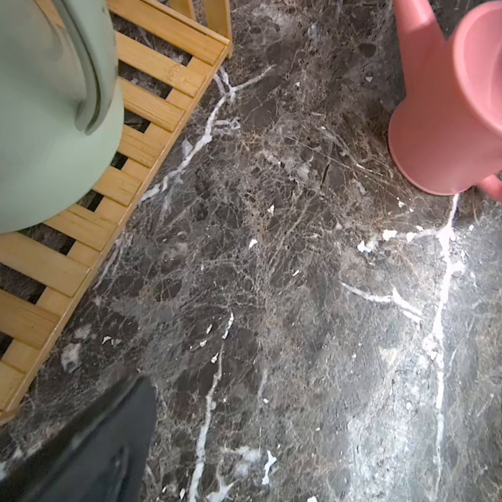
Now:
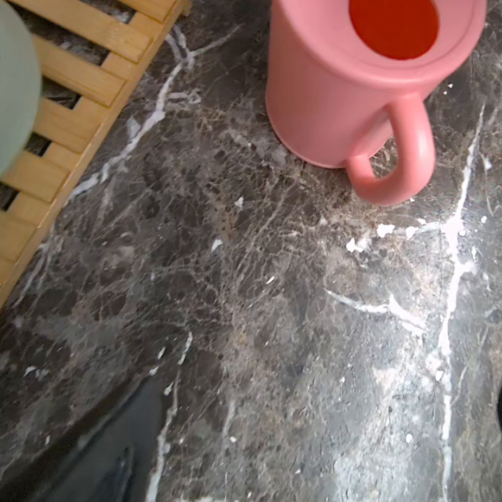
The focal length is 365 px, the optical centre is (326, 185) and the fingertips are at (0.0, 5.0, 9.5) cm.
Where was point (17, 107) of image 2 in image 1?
[109, 131]
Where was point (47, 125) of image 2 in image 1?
[125, 145]
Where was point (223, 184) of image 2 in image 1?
[258, 194]
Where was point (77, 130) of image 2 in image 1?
[148, 149]
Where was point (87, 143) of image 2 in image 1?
[155, 160]
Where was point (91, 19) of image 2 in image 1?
[158, 61]
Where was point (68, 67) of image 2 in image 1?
[139, 99]
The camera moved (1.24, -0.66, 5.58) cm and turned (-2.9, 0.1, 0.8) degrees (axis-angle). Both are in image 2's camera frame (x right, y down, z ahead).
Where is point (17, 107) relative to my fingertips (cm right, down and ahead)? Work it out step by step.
In image 1: (109, 131)
Lens distortion: small
With the camera's turn undone = (109, 131) rotated by (2.9, -0.1, -0.8) degrees = (105, 115)
Disparity in x = 105 - 17 = 88 px
Pixels from centre = 105 - 326 = -221 px
Depth = (focal length * move right - pixels from centre * move ahead) / disparity = (365 * 1.24 - (-221) * 5.58) / 88 = (452.6 - (-1233.18)) / 88 = 1685.78 / 88 = 19.2 cm
Right of the camera: about -16.3 cm
Down from the camera: about -3.8 cm
Offset = (right, down, depth) - fingertips = (-16.3, -3.8, 19.2) - (0.0, 5.0, 9.5) = (-16.3, -8.8, 9.7) cm
Would the fingertips close on that exact spot? no
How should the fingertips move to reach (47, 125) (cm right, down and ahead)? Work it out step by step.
In image 1: (125, 145)
Lens distortion: small
With the camera's turn undone = (125, 145) rotated by (2.9, -0.1, -0.8) degrees = (122, 129)
Disparity in x = 122 - 47 = 75 px
Pixels from centre = 122 - 326 = -204 px
Depth = (focal length * move right - pixels from centre * move ahead) / disparity = (365 * 1.24 - (-204) * 5.58) / 75 = (452.6 - (-1138.32)) / 75 = 1590.92 / 75 = 21.2 cm
Right of the camera: about -16.2 cm
Down from the camera: about -3.2 cm
Offset = (right, down, depth) - fingertips = (-16.2, -3.2, 21.2) - (0.0, 5.0, 9.5) = (-16.2, -8.2, 11.7) cm
Would the fingertips close on that exact spot? no
